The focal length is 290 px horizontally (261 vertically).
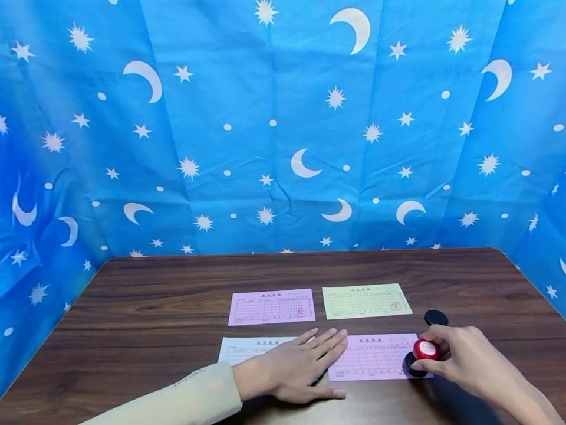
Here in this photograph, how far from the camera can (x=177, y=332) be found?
1.879 ft

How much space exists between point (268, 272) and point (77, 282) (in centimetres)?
42.1

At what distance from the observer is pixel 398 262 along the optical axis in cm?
70.2

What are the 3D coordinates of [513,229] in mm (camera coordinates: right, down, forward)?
(540, 45, 659)

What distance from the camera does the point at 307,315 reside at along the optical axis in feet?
1.904

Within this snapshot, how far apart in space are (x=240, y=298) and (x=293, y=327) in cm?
13.1

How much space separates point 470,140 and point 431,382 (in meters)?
0.494

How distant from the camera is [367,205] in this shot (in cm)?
65.2

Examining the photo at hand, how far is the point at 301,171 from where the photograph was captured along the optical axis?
2.042 ft

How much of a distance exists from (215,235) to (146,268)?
0.195 metres

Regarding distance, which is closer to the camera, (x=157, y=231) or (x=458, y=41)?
(x=458, y=41)

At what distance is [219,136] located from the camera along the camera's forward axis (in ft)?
1.910

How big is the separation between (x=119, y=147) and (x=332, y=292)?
1.812 ft

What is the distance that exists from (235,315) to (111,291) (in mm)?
305

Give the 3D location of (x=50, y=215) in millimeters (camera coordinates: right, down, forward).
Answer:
(-458, 7, 592)

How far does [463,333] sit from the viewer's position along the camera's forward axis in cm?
37.3

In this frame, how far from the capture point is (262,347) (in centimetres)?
53.0

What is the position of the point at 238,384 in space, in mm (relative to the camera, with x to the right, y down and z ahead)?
(-58, 250, 385)

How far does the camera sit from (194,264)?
28.93 inches

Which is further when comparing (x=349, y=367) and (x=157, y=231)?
(x=157, y=231)
